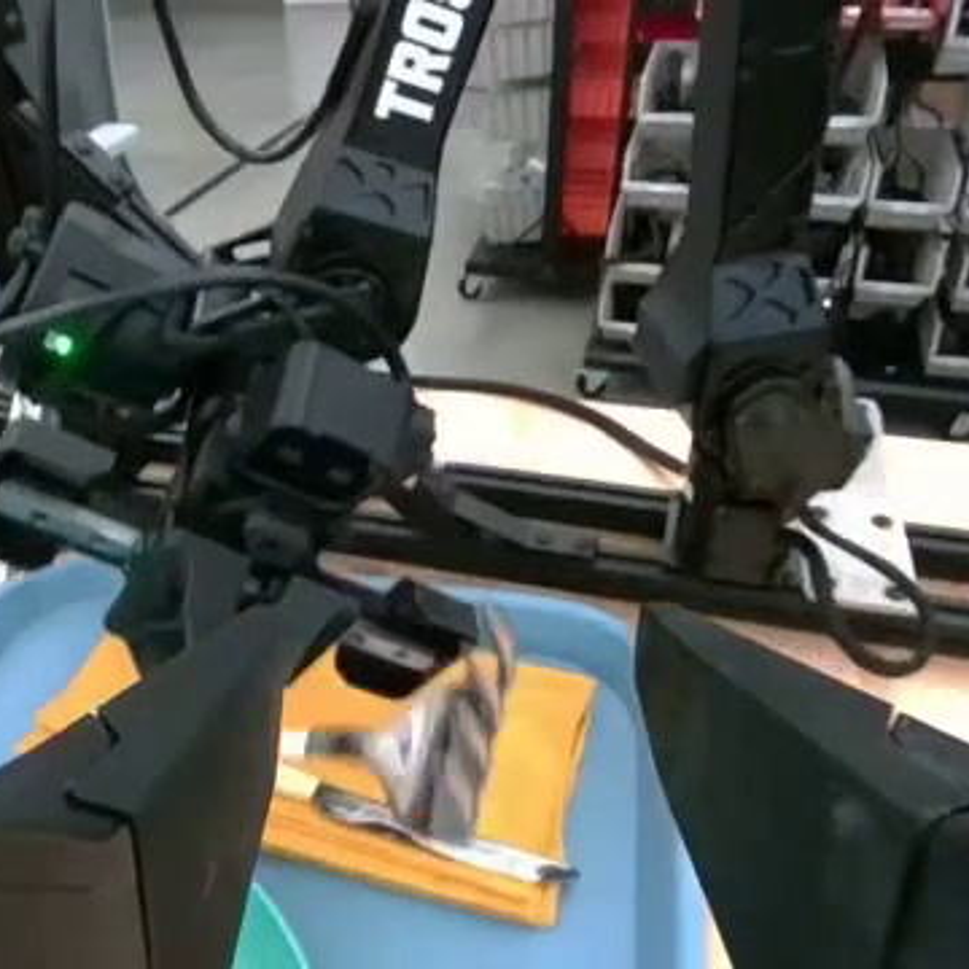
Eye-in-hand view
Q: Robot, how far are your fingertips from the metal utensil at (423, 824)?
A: 254 mm.
